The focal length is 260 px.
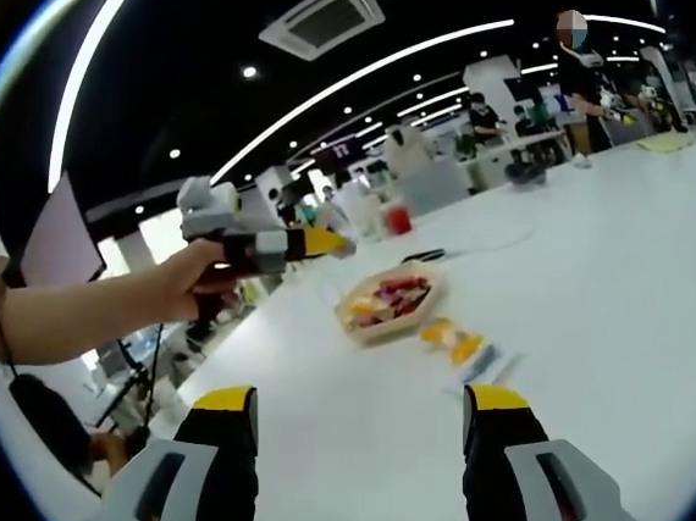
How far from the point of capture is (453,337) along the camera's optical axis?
27.0 centimetres

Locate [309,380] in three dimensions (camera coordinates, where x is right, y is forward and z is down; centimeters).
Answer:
(-6.2, 37.0, 18.6)

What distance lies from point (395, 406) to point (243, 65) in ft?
10.53

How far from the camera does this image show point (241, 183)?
16.368 feet

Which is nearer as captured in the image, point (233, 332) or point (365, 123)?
point (233, 332)

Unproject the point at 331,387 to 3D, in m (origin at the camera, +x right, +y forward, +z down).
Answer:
(-0.024, 0.328, 0.175)

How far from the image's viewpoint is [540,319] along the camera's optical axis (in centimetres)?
23.6

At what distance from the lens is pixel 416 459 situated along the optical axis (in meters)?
0.17

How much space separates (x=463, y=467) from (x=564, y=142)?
416.5 centimetres

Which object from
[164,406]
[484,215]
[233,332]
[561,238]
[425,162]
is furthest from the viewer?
[425,162]

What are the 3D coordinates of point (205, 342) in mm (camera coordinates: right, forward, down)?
(-1340, 2074, 750)

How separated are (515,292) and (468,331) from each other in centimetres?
9.6

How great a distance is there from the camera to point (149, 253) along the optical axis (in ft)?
12.56

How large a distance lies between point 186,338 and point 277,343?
194.9 centimetres

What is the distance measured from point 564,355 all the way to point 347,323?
1.129ft

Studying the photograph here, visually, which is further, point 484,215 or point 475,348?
point 484,215

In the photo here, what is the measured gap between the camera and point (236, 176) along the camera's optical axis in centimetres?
524.5

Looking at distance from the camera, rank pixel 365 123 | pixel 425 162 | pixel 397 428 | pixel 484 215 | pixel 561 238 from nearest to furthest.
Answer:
1. pixel 397 428
2. pixel 561 238
3. pixel 484 215
4. pixel 425 162
5. pixel 365 123

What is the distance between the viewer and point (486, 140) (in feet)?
9.94

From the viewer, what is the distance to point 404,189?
163.8 cm

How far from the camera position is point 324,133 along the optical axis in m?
5.14

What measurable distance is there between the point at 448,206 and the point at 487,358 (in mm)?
849

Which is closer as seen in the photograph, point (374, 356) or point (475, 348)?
point (475, 348)
